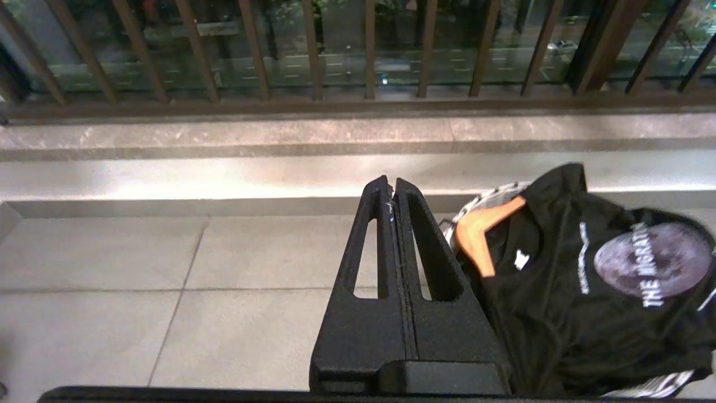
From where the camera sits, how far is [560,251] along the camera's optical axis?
0.562m

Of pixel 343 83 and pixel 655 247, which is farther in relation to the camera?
pixel 343 83

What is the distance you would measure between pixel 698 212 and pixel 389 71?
0.979m

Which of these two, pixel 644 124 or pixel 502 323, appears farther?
pixel 644 124

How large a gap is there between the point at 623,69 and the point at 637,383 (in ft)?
2.437

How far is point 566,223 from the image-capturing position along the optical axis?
59.3cm

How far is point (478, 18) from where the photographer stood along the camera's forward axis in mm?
776

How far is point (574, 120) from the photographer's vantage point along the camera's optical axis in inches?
34.86

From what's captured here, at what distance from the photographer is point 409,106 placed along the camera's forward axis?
2.889ft

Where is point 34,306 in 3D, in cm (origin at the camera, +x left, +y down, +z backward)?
(81.2, 25.4, -88.7)

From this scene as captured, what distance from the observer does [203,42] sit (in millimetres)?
797

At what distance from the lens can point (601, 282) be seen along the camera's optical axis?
1.758ft

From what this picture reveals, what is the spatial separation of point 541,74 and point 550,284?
23.07 inches

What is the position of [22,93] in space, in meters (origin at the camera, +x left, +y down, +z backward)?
(0.847, -0.276, -0.895)

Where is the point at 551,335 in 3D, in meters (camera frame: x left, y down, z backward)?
(-0.244, 0.168, -0.462)

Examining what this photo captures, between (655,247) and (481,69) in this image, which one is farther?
(481,69)

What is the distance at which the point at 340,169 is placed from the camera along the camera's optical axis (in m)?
0.956

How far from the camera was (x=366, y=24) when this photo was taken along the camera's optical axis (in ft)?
2.474

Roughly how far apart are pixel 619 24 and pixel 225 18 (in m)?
0.838

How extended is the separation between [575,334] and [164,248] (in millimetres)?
970

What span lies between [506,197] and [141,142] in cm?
82.8
